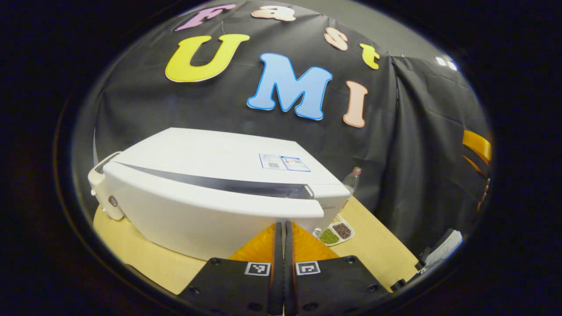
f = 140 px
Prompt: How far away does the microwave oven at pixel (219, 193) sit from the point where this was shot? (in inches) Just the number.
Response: 5.3

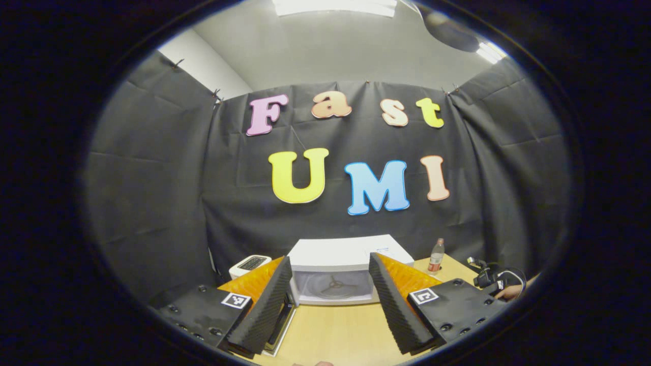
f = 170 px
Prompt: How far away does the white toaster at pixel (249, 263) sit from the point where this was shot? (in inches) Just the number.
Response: 24.0

